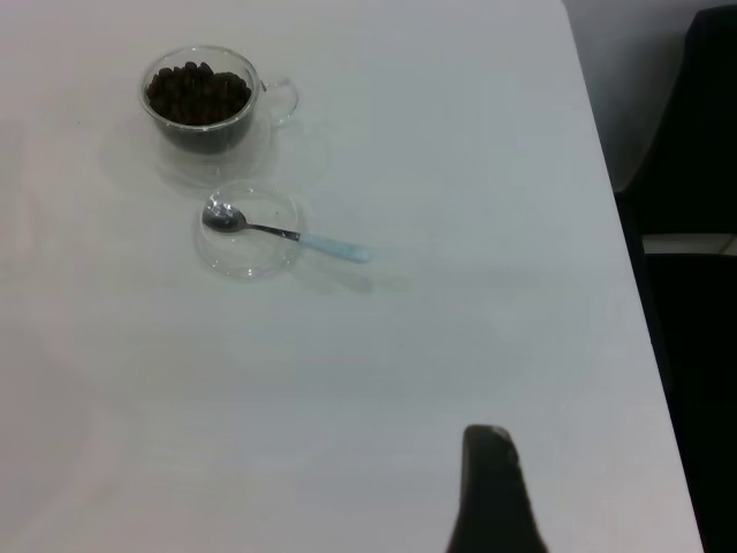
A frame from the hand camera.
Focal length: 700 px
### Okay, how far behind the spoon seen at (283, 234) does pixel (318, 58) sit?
10.1 centimetres

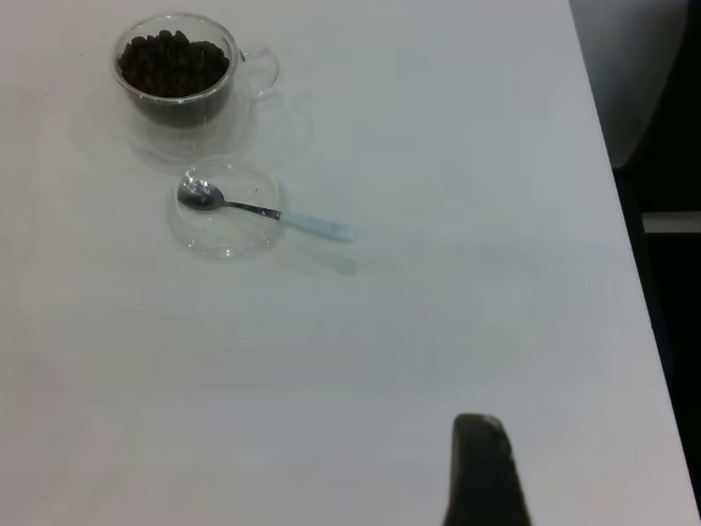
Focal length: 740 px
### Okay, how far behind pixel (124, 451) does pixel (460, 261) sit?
8.5 centimetres

